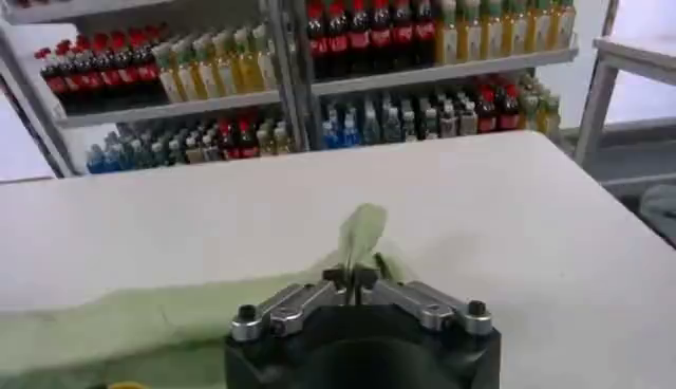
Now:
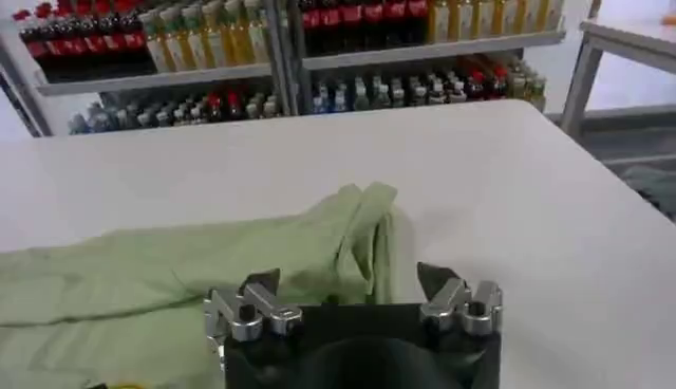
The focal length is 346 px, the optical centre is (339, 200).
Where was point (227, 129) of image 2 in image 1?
[233, 168]
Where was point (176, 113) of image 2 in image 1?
[188, 141]
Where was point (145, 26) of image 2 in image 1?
[157, 59]
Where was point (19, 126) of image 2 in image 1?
[41, 154]
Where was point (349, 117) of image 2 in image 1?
[356, 154]
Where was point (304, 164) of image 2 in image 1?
[310, 209]
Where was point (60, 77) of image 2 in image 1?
[78, 111]
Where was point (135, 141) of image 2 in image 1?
[142, 182]
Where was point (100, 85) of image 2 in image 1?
[116, 116]
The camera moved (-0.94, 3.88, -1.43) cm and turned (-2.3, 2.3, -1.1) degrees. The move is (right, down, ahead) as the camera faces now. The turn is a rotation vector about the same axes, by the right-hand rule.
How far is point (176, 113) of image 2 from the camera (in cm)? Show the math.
In image 1: (188, 141)
Lens distortion: small
Without the rotation = (188, 141) rotated by (2.3, -2.3, 1.1) degrees = (171, 122)
Shift in y = 122 − 113 = 9 px, too small to triangulate
Estimated depth ≈ 130.5 cm
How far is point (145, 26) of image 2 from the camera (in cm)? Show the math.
In image 1: (157, 59)
Lens distortion: small
Without the rotation = (157, 59) rotated by (2.3, -2.3, 1.1) degrees = (138, 35)
Shift in y = 35 − 26 = 9 px, too small to triangulate
Estimated depth ≈ 115.0 cm
